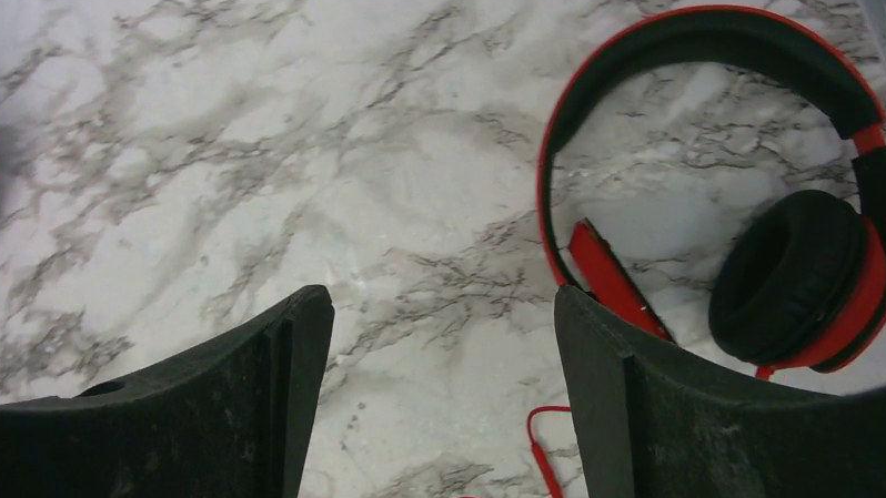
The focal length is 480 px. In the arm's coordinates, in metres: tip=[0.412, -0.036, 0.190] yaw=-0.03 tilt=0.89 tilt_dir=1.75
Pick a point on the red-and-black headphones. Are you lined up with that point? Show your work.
Red-and-black headphones: pixel (806, 287)
Going straight down, the gripper lands at: (519, 262)
Offset right in the image ≈ 0.132 m
Offset up in the image ≈ -0.005 m
Image right, in the arm's axes = (cos(yaw), sin(yaw)) = (cos(-0.03), sin(-0.03)) = (1.000, -0.030)
Image up, in the arm's axes = (-sin(yaw), cos(yaw)) = (0.030, 1.000)
Move = offset right × image right + offset up × image up = 0.132 × (1.000, -0.030) + (-0.005) × (0.030, 1.000) = (0.132, -0.009) m
New position = tip + move = (0.412, -0.036) + (0.132, -0.009) = (0.544, -0.045) m
Distance to move = √(0.132² + (-0.009)²) = 0.132 m
Lined up (within 0.02 m)? 0.132 ≥ 0.02, so no
